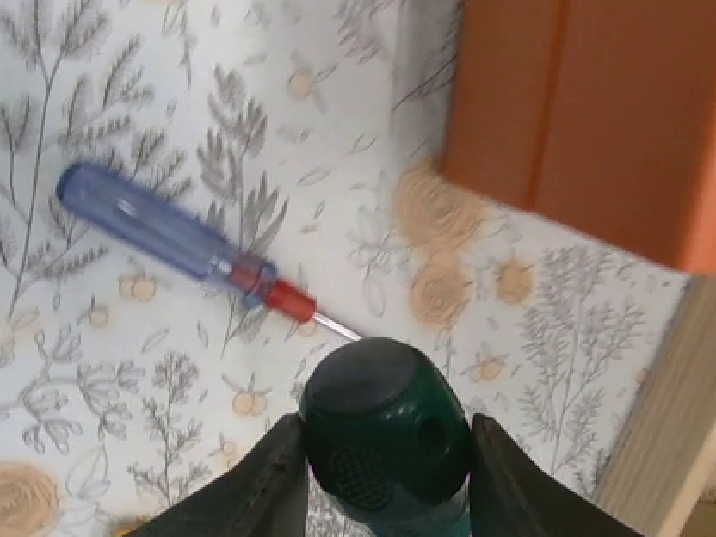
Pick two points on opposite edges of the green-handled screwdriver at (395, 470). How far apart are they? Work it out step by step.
Actual span ≈ 3.1 cm
Edge pixels: (342, 510), (465, 419)
Span in pixels = √((465 − 342)² + (510 − 419)²) = 153 px
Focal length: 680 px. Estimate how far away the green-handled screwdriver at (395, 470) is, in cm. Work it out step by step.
Depth = focal length × actual span ÷ span in pixels = 680 × 3.1 ÷ 153 = 13.8 cm
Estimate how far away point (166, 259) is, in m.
0.248
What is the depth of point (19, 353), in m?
0.256
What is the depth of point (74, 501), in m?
0.286
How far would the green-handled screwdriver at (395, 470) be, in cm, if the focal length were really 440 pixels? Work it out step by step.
Depth = focal length × actual span ÷ span in pixels = 440 × 3.1 ÷ 153 = 8.9 cm
